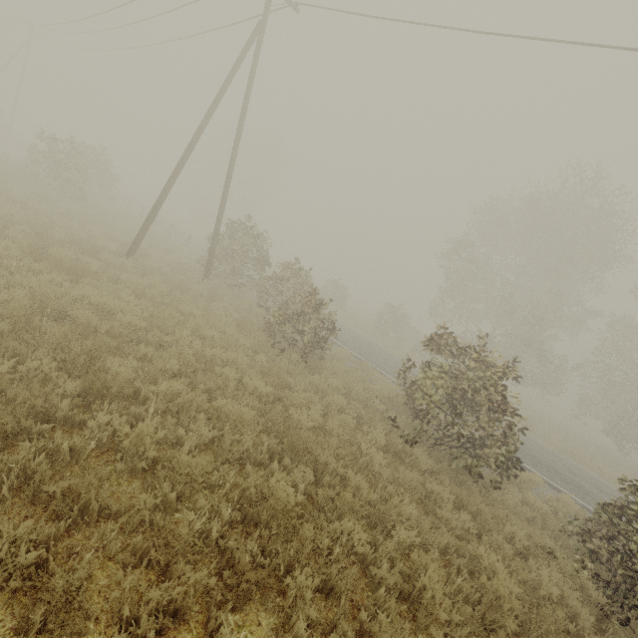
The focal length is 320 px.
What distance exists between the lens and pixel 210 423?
5398mm

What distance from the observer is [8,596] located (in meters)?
2.53

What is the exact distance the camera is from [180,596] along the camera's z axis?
2.77 m

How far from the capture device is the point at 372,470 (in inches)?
244

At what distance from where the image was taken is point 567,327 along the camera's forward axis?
26719 mm

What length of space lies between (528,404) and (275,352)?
34811 millimetres

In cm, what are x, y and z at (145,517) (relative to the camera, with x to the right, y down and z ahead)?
(-178, 204, 327)

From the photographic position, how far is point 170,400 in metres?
5.50

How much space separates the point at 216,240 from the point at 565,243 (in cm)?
2522

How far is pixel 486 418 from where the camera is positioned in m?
7.78

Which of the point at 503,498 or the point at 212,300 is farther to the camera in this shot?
the point at 212,300

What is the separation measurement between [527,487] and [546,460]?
5635mm

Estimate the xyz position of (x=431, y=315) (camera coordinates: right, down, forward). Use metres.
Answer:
(10.20, -0.32, 29.00)

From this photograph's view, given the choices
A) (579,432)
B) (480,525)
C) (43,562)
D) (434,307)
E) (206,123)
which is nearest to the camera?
(43,562)

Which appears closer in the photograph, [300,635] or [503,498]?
[300,635]

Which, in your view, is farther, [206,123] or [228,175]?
[228,175]

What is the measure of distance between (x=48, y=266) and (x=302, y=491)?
324 inches

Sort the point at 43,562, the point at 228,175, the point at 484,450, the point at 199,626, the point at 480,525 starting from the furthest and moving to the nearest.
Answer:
the point at 228,175
the point at 484,450
the point at 480,525
the point at 199,626
the point at 43,562

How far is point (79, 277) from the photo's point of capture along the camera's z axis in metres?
8.62

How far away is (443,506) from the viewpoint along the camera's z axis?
20.6 ft

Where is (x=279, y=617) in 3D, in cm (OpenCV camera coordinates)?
(-41, 311, 332)

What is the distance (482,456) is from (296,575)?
563 cm

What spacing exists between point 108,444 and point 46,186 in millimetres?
20354
